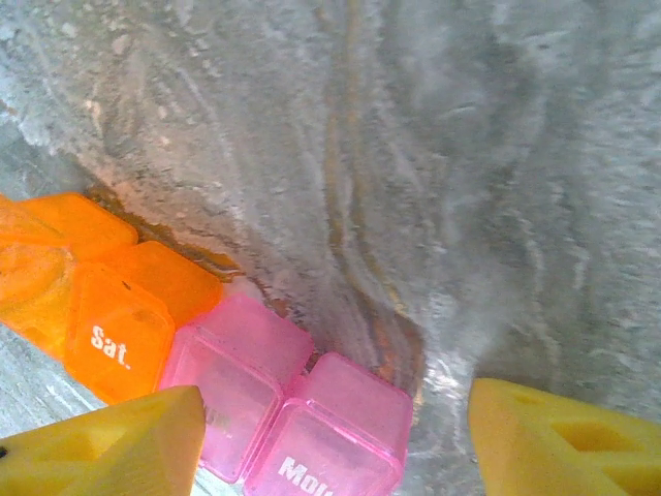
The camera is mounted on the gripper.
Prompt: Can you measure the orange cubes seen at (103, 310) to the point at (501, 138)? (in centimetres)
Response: 9.4 centimetres

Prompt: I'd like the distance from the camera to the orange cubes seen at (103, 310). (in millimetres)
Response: 93 millimetres

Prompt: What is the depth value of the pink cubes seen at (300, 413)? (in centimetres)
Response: 8.5 centimetres

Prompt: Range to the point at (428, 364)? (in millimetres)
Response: 97 millimetres

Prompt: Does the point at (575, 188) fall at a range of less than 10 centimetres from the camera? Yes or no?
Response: Yes

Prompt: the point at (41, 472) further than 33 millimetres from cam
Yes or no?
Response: Yes

